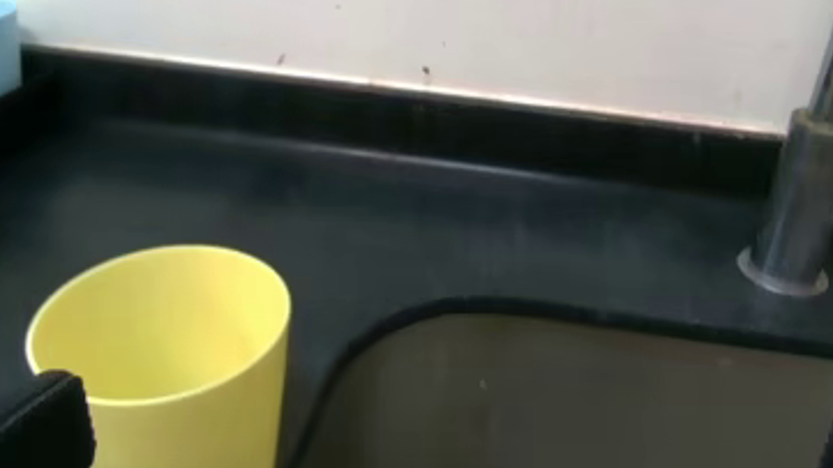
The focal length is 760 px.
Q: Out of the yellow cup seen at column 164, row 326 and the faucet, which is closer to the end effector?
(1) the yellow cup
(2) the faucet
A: 1
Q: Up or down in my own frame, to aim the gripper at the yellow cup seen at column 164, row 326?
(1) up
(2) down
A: 2
